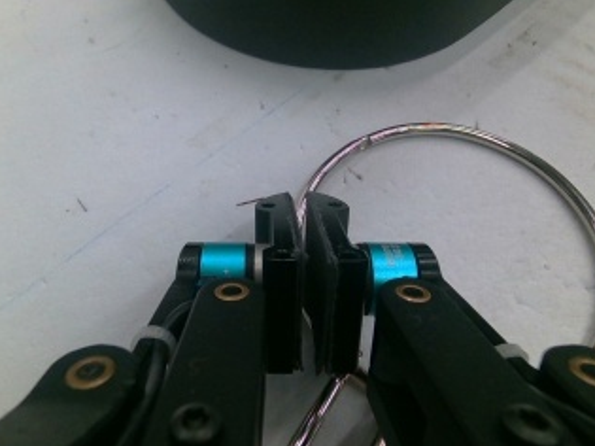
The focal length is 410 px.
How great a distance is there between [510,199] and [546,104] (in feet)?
0.142

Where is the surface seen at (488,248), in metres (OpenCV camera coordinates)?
(0.053, 0.007, 0.120)

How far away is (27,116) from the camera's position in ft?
0.425

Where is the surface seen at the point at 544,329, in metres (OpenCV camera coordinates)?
(0.063, 0.028, 0.111)

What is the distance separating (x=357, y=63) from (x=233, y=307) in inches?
4.35

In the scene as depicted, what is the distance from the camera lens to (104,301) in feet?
0.342

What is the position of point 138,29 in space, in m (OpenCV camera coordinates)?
(-0.060, -0.074, 0.151)

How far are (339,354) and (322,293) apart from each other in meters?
0.013

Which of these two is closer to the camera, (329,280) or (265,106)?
(329,280)

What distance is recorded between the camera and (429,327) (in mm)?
63

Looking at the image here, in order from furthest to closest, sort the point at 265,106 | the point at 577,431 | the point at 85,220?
the point at 265,106 > the point at 85,220 > the point at 577,431

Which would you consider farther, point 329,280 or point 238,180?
point 238,180

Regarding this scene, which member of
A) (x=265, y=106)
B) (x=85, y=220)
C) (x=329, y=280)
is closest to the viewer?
(x=329, y=280)

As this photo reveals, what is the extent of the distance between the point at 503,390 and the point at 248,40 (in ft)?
0.425

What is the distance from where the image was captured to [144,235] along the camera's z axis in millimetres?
114

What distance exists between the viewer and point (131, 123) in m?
0.131

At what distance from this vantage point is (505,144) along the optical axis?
0.445ft

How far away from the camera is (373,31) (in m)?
0.134

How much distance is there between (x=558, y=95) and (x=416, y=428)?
0.436 feet

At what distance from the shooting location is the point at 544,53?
15.8 centimetres

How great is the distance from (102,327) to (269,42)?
0.341ft

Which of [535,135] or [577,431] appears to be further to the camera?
[535,135]

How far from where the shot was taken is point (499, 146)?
135 millimetres
